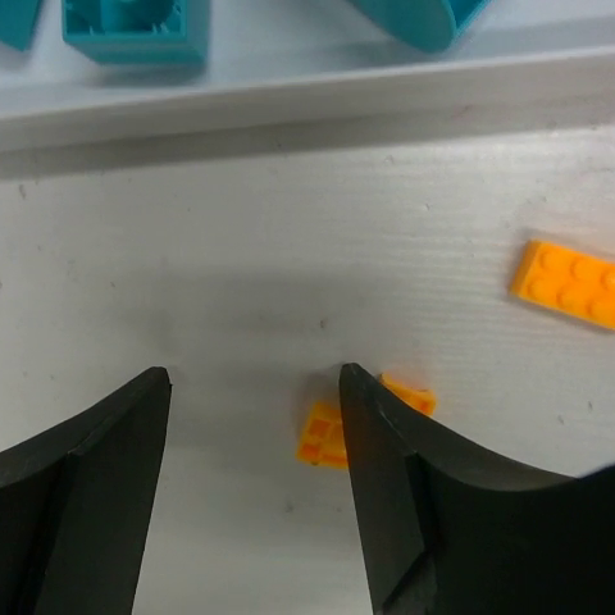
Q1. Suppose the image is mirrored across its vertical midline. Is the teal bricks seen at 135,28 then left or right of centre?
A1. right

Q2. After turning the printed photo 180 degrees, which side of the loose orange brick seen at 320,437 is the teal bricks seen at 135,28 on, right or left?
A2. right

